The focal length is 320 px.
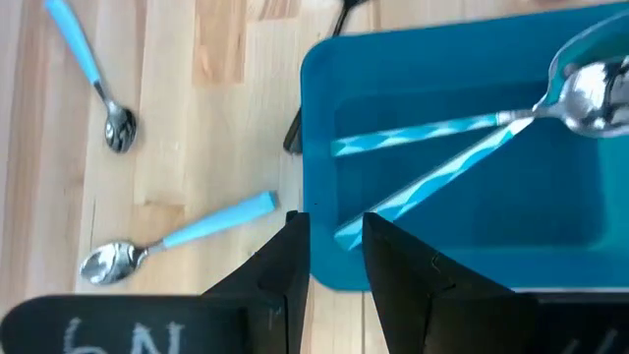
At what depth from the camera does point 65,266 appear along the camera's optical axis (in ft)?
0.819

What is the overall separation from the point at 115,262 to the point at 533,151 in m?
0.298

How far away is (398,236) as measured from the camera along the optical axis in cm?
8.6

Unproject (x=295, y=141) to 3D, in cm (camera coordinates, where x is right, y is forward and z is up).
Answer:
(-1.2, 22.6, 2.5)

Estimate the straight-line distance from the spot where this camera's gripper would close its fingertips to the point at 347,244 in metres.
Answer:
0.094

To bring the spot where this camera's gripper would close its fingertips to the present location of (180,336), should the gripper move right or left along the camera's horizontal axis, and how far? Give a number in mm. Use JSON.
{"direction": "left", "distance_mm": 26}

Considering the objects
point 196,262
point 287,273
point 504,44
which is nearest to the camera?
point 287,273

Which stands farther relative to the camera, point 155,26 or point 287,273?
point 155,26

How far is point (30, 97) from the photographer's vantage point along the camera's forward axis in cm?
27.0

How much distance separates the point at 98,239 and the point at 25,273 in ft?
0.233

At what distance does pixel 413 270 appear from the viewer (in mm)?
67

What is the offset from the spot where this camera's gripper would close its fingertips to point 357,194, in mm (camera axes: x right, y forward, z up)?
(20, 107, 7)

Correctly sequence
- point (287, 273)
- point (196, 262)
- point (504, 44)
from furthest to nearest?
point (196, 262)
point (504, 44)
point (287, 273)

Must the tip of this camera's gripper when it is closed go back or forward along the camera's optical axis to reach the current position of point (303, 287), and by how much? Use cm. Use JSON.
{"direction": "back", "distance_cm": 3.0}

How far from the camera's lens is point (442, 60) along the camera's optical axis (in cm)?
18.2

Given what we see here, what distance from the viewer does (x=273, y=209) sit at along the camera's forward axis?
0.740ft

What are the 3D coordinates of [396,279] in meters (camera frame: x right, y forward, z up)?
(0.020, 0.076, -0.025)

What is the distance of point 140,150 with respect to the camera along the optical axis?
0.248 metres

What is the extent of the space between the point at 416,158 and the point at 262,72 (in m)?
0.127

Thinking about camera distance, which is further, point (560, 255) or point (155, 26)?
point (155, 26)

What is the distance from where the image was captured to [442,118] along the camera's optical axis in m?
0.212

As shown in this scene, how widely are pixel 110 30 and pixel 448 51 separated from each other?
26.4 cm

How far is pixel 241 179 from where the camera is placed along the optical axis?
23.2 cm

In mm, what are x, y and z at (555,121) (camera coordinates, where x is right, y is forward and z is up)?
(154, 201, 35)

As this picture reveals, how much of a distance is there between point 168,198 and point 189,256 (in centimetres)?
4.6

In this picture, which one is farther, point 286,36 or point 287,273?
point 286,36

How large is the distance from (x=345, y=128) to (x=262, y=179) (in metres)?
0.069
